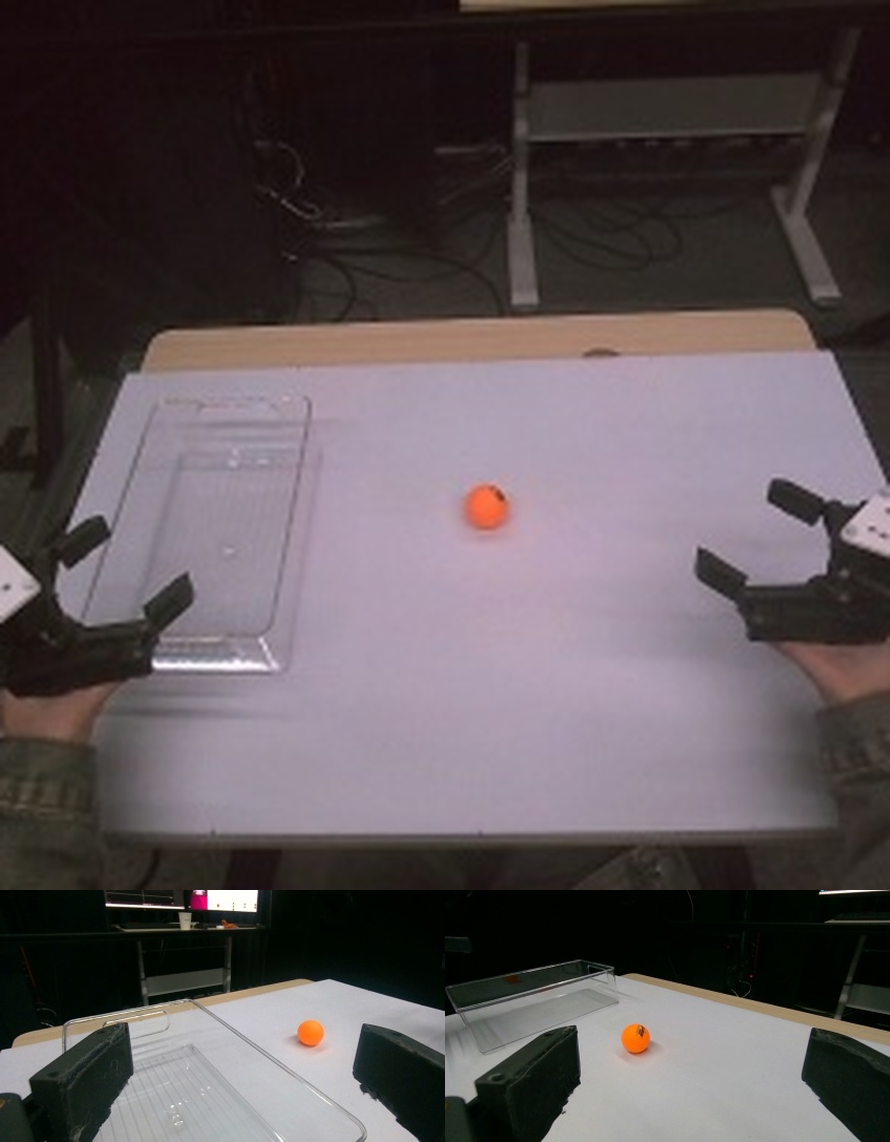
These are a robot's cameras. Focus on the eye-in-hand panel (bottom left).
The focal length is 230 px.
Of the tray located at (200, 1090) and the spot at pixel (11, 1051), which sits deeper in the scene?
Probably the spot at pixel (11, 1051).
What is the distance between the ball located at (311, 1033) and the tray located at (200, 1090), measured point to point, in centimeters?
I get 19.4 centimeters.
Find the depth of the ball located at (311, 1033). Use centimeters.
35.6 centimeters, roughly.
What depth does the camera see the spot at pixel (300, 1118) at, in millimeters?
Depth: 240 millimeters.
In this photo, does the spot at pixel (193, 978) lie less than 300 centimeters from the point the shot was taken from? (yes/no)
Yes.
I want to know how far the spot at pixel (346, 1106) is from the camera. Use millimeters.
The depth is 265 millimeters.
